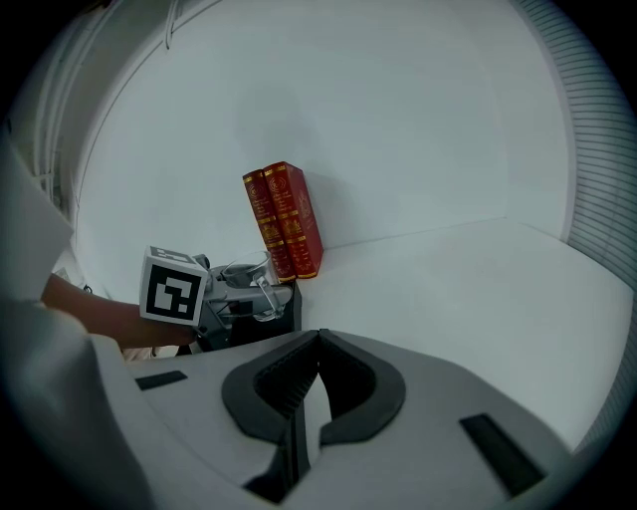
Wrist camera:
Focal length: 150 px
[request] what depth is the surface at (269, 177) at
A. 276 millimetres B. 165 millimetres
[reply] A.
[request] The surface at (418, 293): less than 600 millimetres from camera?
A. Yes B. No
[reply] A.
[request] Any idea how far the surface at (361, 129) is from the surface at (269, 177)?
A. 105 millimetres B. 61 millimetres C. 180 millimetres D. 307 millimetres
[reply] D.
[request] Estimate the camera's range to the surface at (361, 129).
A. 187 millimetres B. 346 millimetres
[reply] B.
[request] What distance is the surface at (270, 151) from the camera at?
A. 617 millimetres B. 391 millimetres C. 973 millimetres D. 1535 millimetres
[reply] B.
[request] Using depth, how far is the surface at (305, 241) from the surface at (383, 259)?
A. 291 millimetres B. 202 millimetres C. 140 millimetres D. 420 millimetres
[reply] B.
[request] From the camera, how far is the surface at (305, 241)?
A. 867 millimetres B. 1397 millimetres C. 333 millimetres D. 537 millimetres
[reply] C.
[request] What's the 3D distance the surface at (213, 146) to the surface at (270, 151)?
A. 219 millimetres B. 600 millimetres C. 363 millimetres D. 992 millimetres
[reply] A.
